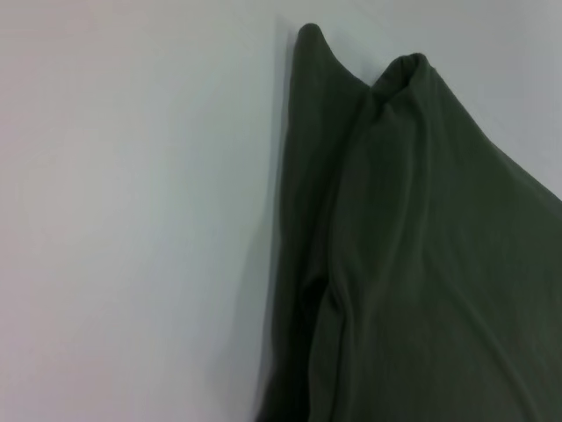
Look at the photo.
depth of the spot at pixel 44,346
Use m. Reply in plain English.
The spot at pixel 44,346 has a depth from the camera of 0.162 metres.
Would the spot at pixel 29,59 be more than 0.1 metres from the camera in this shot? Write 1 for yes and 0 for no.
1
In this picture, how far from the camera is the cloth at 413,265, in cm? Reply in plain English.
In camera coordinates, the cloth at 413,265 has a depth of 27.2 centimetres.
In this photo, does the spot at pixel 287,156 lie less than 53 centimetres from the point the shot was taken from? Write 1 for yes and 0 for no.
1
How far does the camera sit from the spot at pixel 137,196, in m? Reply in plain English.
The depth of the spot at pixel 137,196 is 0.198 metres.
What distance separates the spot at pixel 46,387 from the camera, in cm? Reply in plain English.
In this image, the depth of the spot at pixel 46,387 is roughly 15.8 centimetres.
